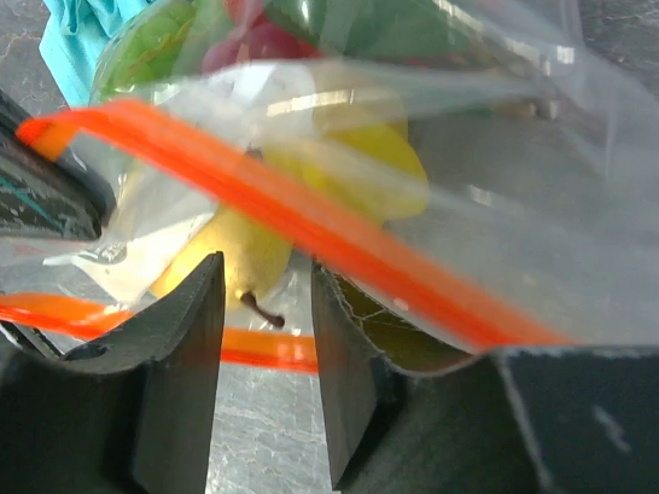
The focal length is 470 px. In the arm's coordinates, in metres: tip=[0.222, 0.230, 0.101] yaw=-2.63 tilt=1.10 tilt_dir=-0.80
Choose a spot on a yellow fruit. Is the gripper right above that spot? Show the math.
Yellow fruit: at (257, 253)
Spot straight below the gripper: (354, 265)
Gap right in the picture ≈ -0.016 m
Gap up in the picture ≈ 0.003 m
Picture right, in the arm's axes = (cos(yaw), sin(yaw)) = (cos(-2.63), sin(-2.63)) = (-0.872, -0.490)
Picture up, in the arm's axes = (-sin(yaw), cos(yaw)) = (0.490, -0.872)
Move = gap right × picture right + gap up × picture up = -0.016 × (-0.872, -0.490) + 0.003 × (0.490, -0.872) = (0.015, 0.005) m
Goal = tip + move = (0.222, 0.230) + (0.015, 0.005) = (0.237, 0.235) m
Distance to move = √(0.015² + 0.005²) = 0.016 m
Lined up (within 0.02 m)? 0.016 < 0.02, so yes
